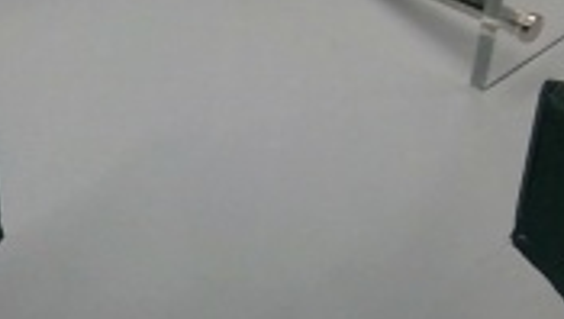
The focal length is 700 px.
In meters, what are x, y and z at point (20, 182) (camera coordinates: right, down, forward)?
(-0.060, 0.005, 0.156)

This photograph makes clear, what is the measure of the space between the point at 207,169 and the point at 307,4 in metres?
0.071

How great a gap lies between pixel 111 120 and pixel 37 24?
0.047m

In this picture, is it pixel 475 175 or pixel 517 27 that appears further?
pixel 517 27

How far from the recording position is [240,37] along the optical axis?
0.198 m

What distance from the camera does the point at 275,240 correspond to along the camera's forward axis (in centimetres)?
15.2

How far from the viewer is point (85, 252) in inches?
5.73

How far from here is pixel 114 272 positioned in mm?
143

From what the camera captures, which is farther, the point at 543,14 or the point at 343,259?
the point at 543,14

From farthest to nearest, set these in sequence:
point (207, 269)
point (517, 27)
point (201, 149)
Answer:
point (517, 27) > point (201, 149) > point (207, 269)

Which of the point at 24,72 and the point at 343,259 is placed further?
the point at 24,72

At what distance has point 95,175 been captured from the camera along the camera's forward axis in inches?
6.28

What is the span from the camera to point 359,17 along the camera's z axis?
208 mm

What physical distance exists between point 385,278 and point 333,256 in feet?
0.038

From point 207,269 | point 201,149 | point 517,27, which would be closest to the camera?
point 207,269

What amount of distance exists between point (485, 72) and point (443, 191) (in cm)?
4.7

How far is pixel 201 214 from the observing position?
0.508ft

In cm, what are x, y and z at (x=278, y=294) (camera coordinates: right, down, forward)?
(-0.1, 2.8, 14.3)

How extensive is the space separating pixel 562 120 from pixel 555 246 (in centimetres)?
1.7

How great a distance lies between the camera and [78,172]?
16.0 centimetres

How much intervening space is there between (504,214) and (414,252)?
25 millimetres

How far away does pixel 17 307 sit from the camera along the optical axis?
0.135m

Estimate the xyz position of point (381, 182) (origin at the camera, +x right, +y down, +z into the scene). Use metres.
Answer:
(0.023, 0.005, 0.166)
